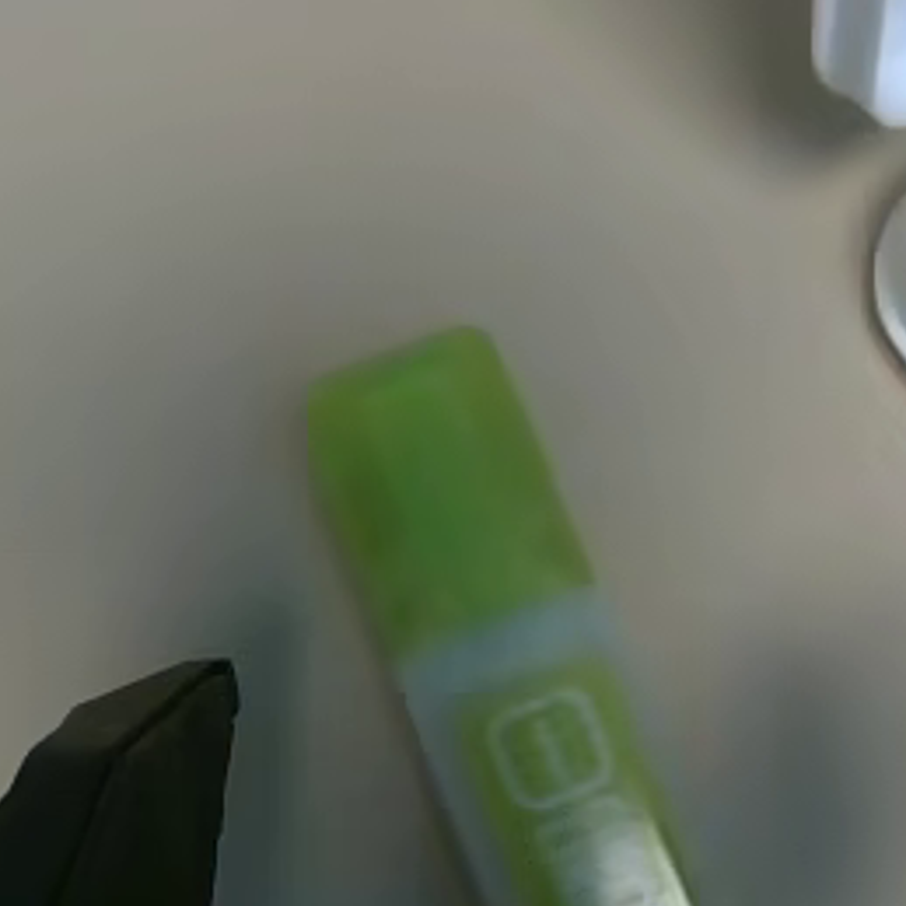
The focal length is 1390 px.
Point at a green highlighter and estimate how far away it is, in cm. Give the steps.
Pixel: (435, 484)
Opposite edges: (455, 836), (646, 760)
Apparent size = sqrt((646 - 455)^2 + (836 - 760)^2) = 206 px
Physical size: about 2.4 cm
Distance = focal length * physical size / apparent size = 1390 * 2.4 / 206 = 16.2 cm
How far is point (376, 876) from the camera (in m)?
0.165
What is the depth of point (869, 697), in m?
0.172
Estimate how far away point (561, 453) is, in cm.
17.3
